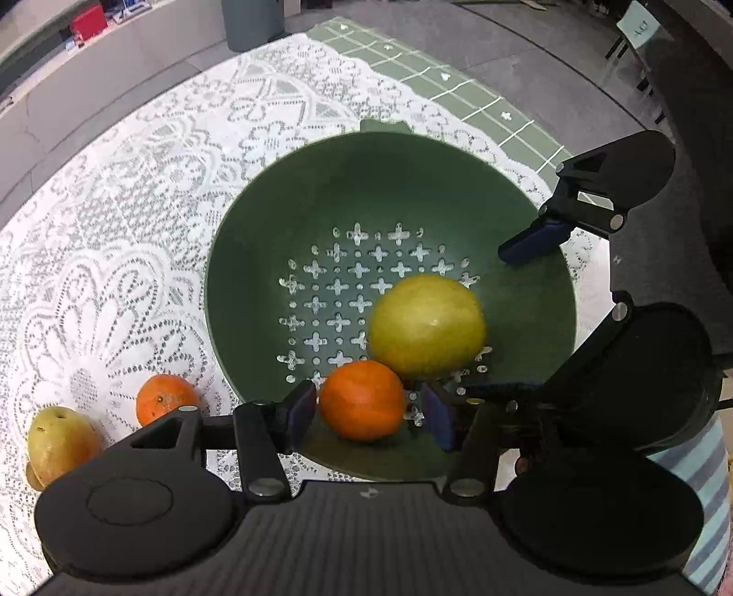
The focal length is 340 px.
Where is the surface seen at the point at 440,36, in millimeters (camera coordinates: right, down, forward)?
(338, -1264, 1207)

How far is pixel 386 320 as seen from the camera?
0.19m

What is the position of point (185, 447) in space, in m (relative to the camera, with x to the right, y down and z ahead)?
(-0.045, 0.035, 0.071)

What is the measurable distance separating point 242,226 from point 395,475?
14.8cm

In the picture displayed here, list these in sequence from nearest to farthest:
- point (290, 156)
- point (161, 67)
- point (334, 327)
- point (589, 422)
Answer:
point (589, 422)
point (290, 156)
point (334, 327)
point (161, 67)

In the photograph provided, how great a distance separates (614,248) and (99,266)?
35.9cm

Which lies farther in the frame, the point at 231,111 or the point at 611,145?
the point at 231,111

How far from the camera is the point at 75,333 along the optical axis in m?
0.21

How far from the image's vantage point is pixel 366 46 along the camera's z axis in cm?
38.4

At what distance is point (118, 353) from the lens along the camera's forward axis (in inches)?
8.34

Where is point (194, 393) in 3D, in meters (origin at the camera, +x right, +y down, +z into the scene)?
(-0.109, 0.055, 0.190)

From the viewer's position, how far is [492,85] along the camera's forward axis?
1072 mm

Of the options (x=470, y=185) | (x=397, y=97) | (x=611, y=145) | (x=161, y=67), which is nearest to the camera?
(x=611, y=145)

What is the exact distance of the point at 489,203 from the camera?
21.1 centimetres

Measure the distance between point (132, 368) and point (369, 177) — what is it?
22.3 centimetres

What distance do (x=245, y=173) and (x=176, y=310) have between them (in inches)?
5.44

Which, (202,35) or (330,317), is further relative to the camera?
(202,35)

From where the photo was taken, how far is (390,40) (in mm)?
400

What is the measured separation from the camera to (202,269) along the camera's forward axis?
0.796 feet

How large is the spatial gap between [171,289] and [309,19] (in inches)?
65.52

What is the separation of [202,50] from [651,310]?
5.473 feet

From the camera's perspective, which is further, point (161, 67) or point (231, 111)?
point (161, 67)

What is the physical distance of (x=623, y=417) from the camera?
8.1cm
